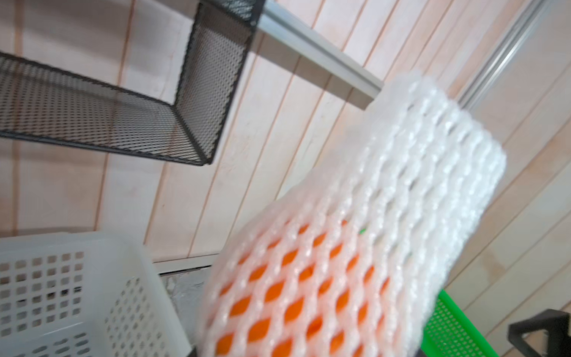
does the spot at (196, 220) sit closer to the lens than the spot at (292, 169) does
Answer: yes
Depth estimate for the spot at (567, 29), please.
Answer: Estimated at 55.0cm.
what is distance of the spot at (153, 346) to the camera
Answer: Maybe 23.6cm.
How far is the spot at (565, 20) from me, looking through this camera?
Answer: That's 55.4cm.
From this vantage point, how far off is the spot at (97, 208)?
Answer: 32.8cm, roughly.
